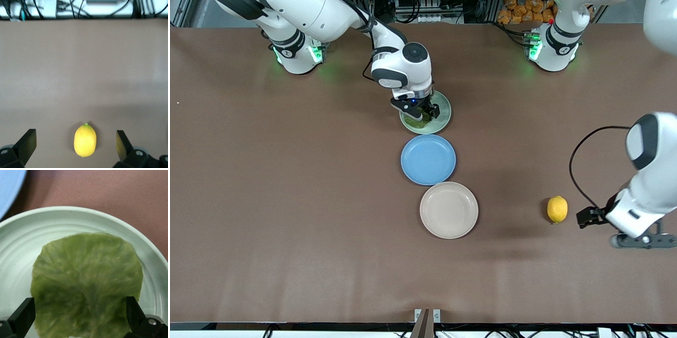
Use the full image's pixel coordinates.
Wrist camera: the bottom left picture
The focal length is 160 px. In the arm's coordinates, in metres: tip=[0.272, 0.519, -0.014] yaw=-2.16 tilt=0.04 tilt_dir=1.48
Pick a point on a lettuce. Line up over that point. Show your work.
Lettuce: pixel (86, 285)
Spot straight below the gripper: (81, 298)
Offset right in the picture: about 0.008 m
Offset up in the picture: about 0.026 m
Picture right, in the arm's axes = (cos(yaw), sin(yaw)) = (cos(-2.16), sin(-2.16)) = (-0.556, -0.831)
Picture up, in the arm's axes = (-sin(yaw), cos(yaw)) = (0.831, -0.556)
Move = offset right * picture right + offset up * picture up = 0.008 * (-0.556, -0.831) + 0.026 * (0.831, -0.556) = (0.017, -0.021) m
New position = tip + move = (0.272, 0.519) + (0.017, -0.021) = (0.289, 0.498) m
Length of the move = sqrt(0.017^2 + (-0.021)^2) = 0.027 m
Lined up before moving (within 0.02 m)? 0.027 >= 0.02, so no
